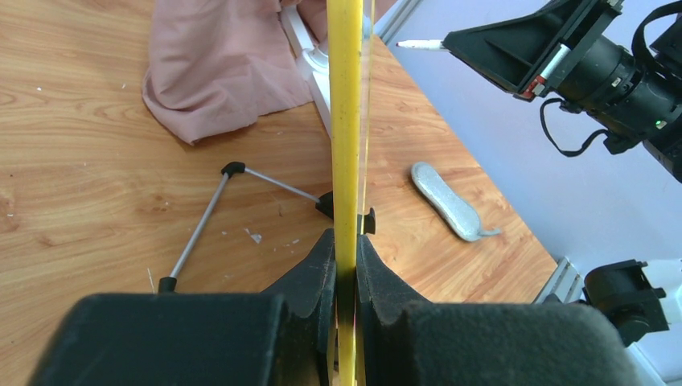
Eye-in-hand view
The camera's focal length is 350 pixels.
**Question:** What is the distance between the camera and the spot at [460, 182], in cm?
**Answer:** 66.1 centimetres

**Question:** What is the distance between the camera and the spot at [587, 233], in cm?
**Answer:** 72.8 centimetres

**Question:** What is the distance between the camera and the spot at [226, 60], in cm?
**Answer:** 39.6 centimetres

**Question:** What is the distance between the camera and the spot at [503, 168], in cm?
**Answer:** 82.1 centimetres

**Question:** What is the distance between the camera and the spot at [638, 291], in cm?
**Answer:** 41.8 centimetres

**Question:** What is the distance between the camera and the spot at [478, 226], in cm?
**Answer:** 55.3 centimetres

